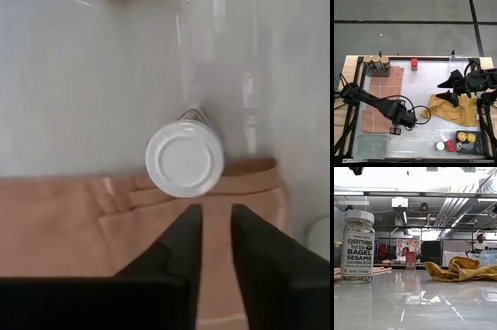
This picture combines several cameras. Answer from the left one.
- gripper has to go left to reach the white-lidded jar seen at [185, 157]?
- Yes.
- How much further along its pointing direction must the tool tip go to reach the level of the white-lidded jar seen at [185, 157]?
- 62 mm from the fingertips.
